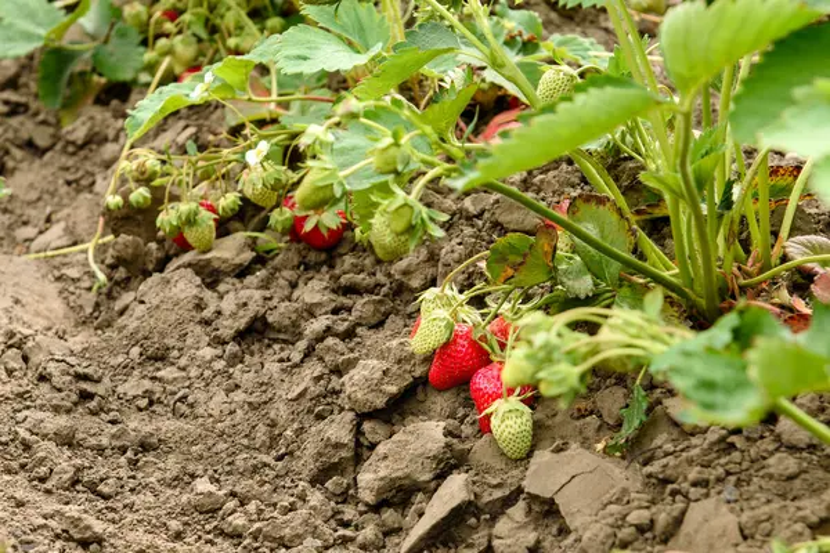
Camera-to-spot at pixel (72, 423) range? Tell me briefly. Looks like 0.952m.
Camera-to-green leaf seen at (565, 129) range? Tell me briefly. Looks like 0.717m.
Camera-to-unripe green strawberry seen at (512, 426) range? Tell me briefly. Looks like 0.863m.
